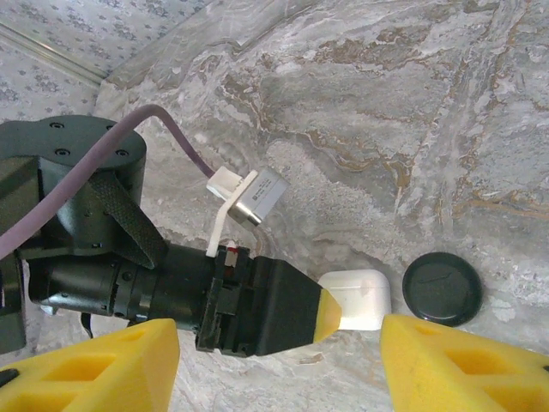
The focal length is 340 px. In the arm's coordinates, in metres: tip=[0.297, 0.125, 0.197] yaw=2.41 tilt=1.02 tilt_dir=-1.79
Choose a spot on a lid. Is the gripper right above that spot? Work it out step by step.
Lid: at (441, 283)
Going straight down, the gripper lands at: (445, 335)
Error right in the picture: about 0.007 m
Error up in the picture: about 0.032 m
Picture right, in the arm's axes = (cos(yaw), sin(yaw)) = (cos(2.41), sin(2.41)) = (-0.744, 0.668)
Picture up, in the arm's axes = (-sin(yaw), cos(yaw)) = (-0.668, -0.744)
Move = error right * picture right + error up * picture up = 0.007 * (-0.744, 0.668) + 0.032 * (-0.668, -0.744) = (-0.027, -0.019) m
Goal = tip + move = (0.297, 0.125) + (-0.027, -0.019) = (0.270, 0.106) m
Length of the move = sqrt((-0.027)^2 + (-0.019)^2) = 0.033 m
Lined up (within 0.02 m)? 0.033 >= 0.02, so no
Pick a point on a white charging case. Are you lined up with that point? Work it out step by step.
White charging case: at (361, 292)
Going straight down, the gripper lands at: (445, 335)
Error right in the picture: about -0.051 m
Error up in the picture: about 0.031 m
Picture right, in the arm's axes = (cos(yaw), sin(yaw)) = (cos(2.41), sin(2.41)) = (-0.744, 0.668)
Picture up, in the arm's axes = (-sin(yaw), cos(yaw)) = (-0.668, -0.744)
Move = error right * picture right + error up * picture up = -0.051 * (-0.744, 0.668) + 0.031 * (-0.668, -0.744) = (0.017, -0.057) m
Goal = tip + move = (0.297, 0.125) + (0.017, -0.057) = (0.314, 0.068) m
Length of the move = sqrt(0.017^2 + (-0.057)^2) = 0.059 m
Lined up (within 0.02 m)? 0.059 >= 0.02, so no
